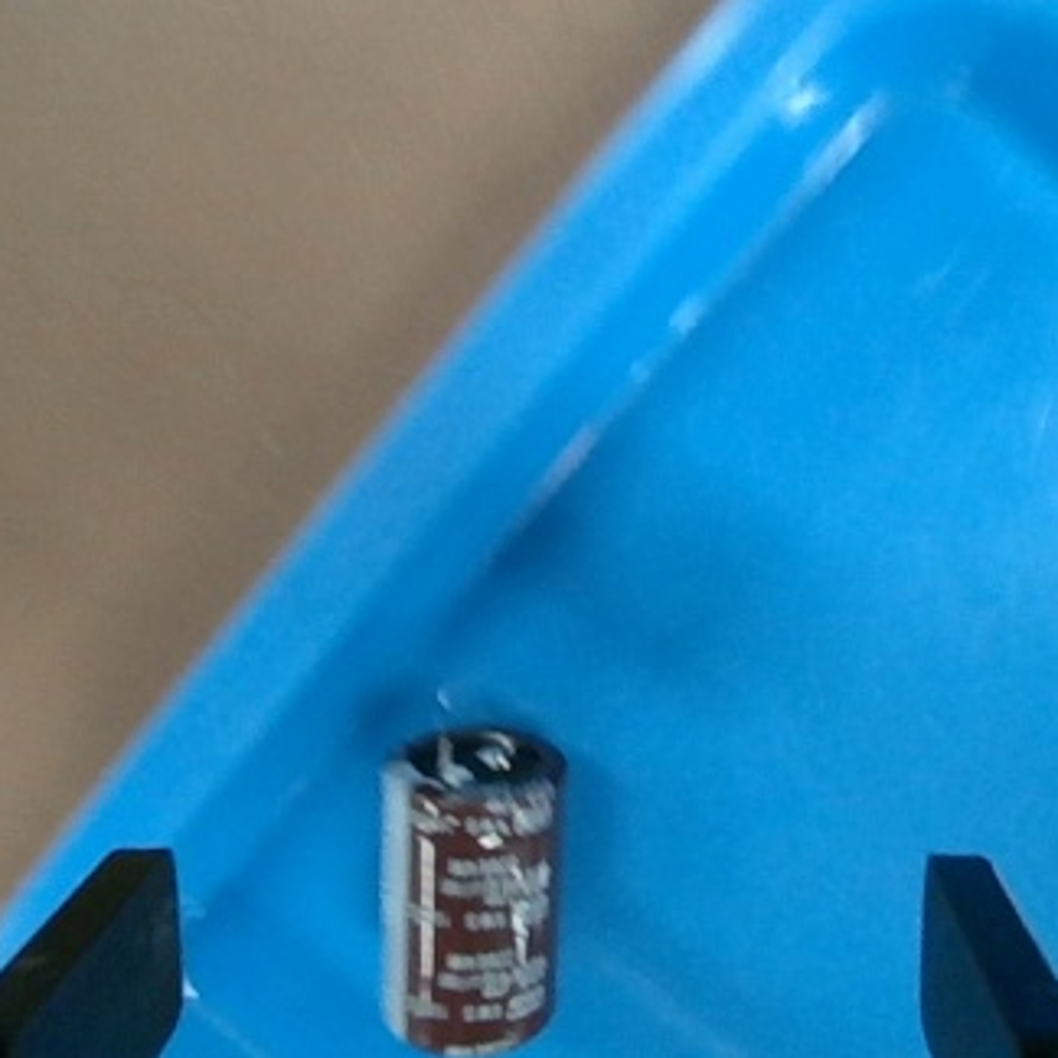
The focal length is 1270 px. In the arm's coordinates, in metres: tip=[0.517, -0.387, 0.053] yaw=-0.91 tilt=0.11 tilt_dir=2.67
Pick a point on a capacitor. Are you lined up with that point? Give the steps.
Capacitor: at (475, 896)
Going straight down, the gripper lands at: (604, 759)
Offset right in the picture ≈ -0.018 m
Offset up in the picture ≈ -0.014 m
Picture right, in the arm's axes = (cos(yaw), sin(yaw)) = (cos(-0.91), sin(-0.91)) = (0.614, -0.790)
Picture up, in the arm's axes = (-sin(yaw), cos(yaw)) = (0.790, 0.614)
Move = offset right * picture right + offset up * picture up = -0.018 * (0.614, -0.790) + (-0.014) * (0.790, 0.614) = (-0.022, 0.006) m
Target = tip + move = (0.517, -0.387) + (-0.022, 0.006) = (0.495, -0.381) m
Distance to move = sqrt((-0.022)^2 + 0.006^2) = 0.023 m
Lined up (within 0.02 m)? 0.023 >= 0.02, so no
